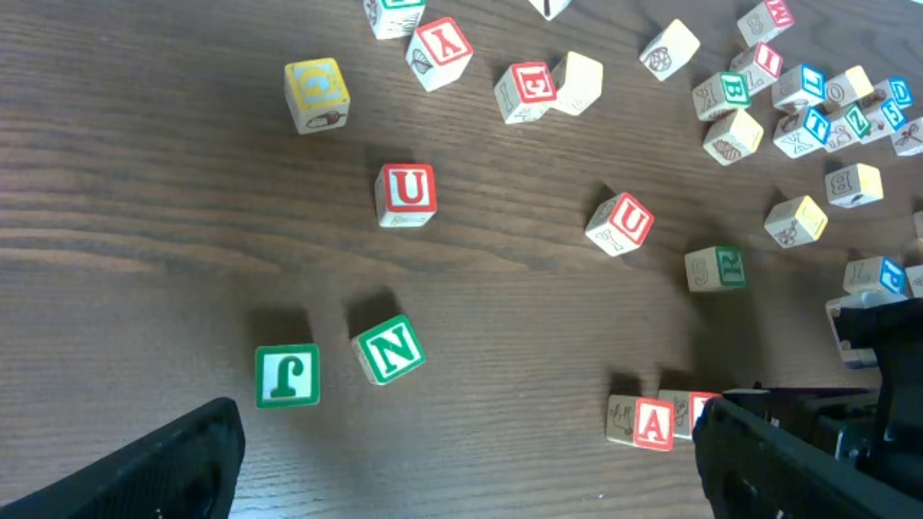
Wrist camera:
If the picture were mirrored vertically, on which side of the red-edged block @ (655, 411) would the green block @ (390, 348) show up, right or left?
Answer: Left
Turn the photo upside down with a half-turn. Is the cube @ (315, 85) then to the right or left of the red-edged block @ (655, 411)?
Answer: Right
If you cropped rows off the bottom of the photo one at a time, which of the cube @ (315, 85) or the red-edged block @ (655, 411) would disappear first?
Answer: The red-edged block
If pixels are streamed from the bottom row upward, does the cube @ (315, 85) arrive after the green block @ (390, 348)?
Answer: Yes
